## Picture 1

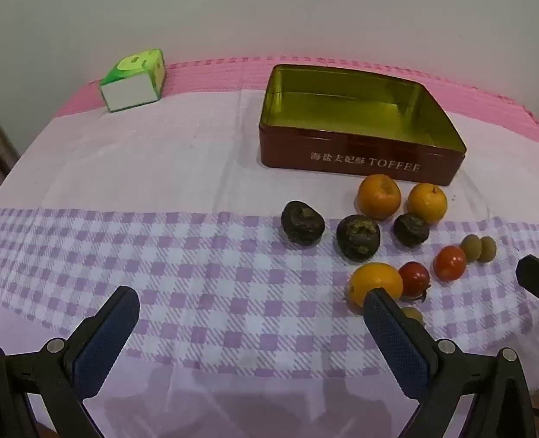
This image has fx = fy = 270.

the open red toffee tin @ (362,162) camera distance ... 26.0cm.
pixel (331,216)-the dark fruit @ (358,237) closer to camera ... The dark fruit @ (358,237).
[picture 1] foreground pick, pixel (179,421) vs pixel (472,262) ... Pixel (179,421).
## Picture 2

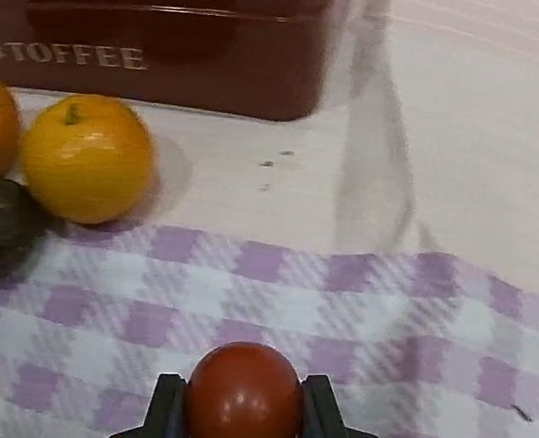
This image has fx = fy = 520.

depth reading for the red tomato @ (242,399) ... 10.4cm.
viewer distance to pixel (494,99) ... 19.6cm.
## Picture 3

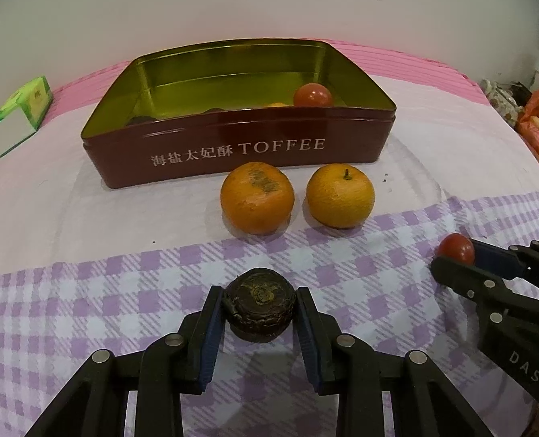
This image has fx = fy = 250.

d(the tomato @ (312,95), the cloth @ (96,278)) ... 19.6cm.
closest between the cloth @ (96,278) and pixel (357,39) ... The cloth @ (96,278).
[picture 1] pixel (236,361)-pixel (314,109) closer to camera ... Pixel (236,361).
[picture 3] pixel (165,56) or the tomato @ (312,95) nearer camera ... The tomato @ (312,95).
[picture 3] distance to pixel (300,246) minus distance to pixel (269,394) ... 4.8cm.
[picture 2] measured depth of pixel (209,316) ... 14.2cm.
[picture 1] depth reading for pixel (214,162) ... 28.8cm.
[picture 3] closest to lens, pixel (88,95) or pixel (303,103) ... Pixel (303,103).
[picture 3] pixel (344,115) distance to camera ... 15.3cm.
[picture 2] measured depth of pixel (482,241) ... 15.7cm.
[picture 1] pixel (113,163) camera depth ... 29.3cm.
